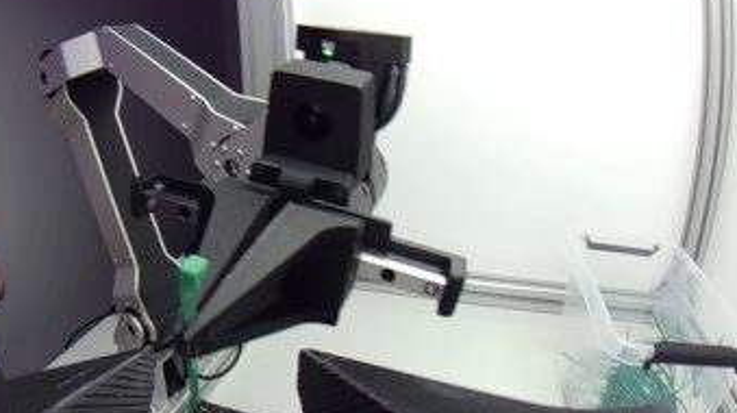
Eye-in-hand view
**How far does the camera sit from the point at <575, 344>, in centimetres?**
57.7

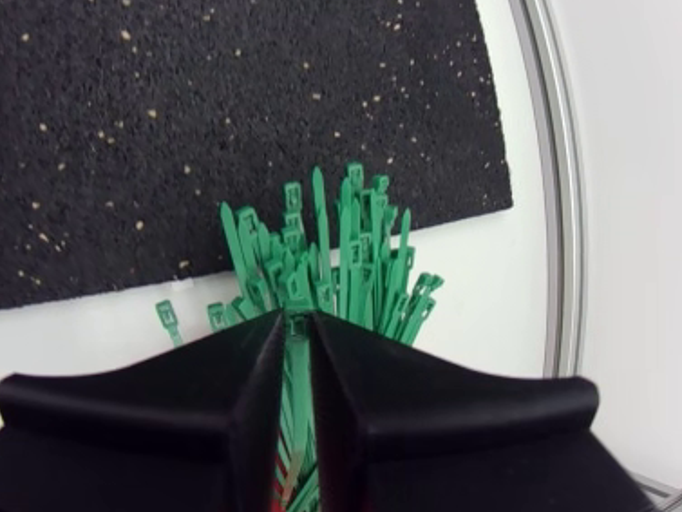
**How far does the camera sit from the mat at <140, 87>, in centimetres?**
22.1

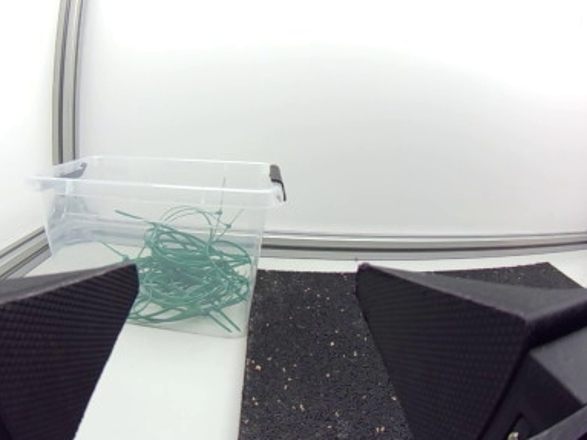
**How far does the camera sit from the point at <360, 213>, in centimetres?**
65.7

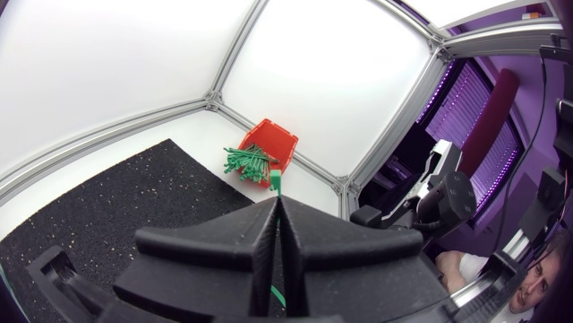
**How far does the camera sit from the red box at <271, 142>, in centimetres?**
74.2

